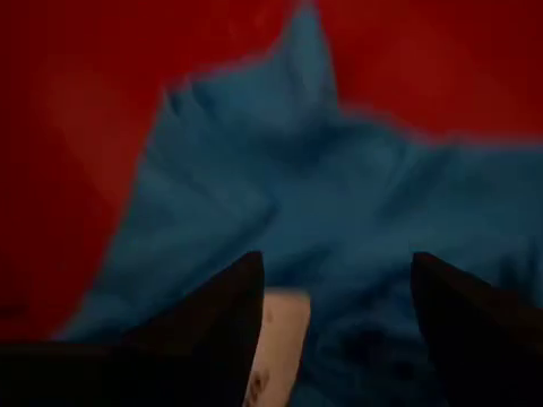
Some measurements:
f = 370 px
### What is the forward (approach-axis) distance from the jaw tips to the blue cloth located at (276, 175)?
6.5 cm

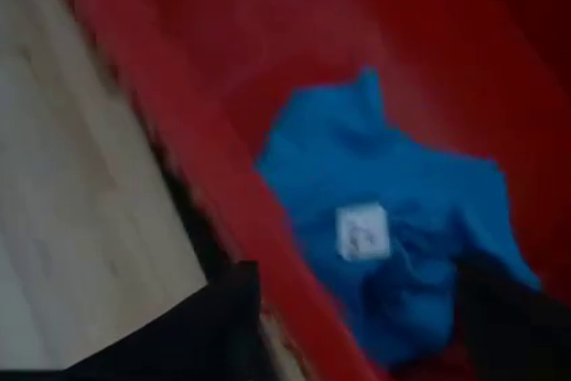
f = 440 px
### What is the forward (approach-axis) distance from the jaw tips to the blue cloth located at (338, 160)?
27.1 cm

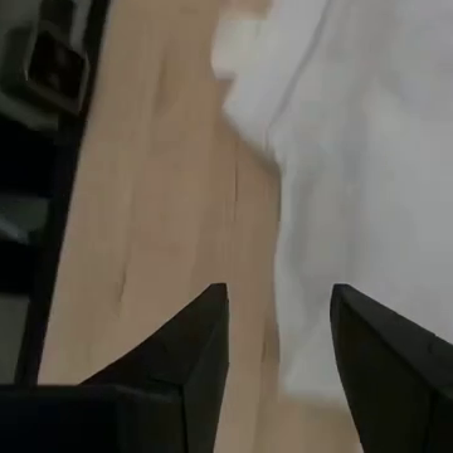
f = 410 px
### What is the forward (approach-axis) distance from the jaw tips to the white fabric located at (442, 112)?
10.8 cm

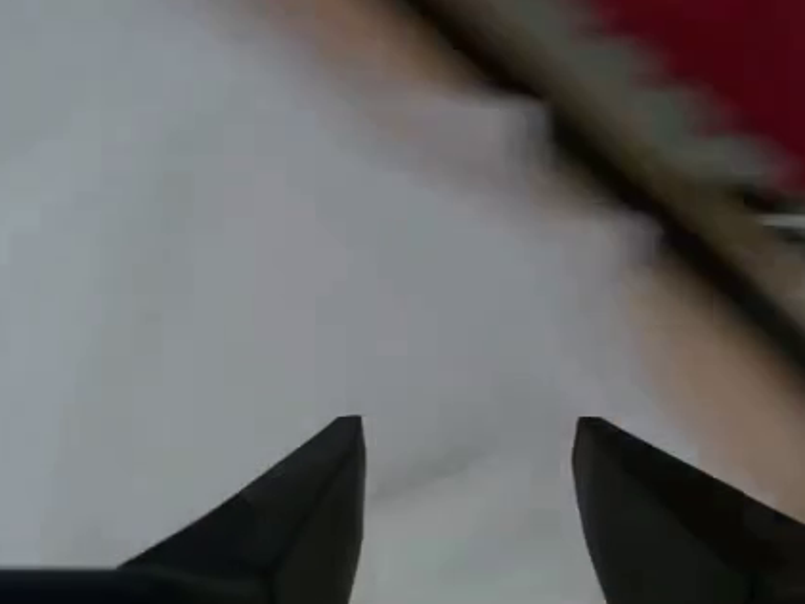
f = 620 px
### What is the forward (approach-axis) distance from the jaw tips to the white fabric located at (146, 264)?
17.5 cm

